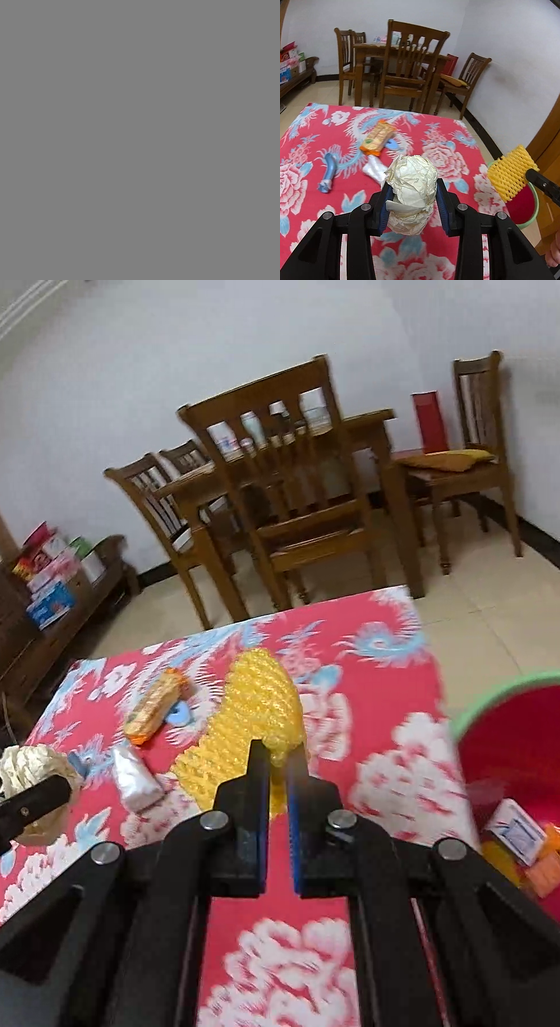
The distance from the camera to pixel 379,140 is 268 mm.
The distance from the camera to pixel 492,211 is 225 mm.
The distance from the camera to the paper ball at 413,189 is 91 mm.
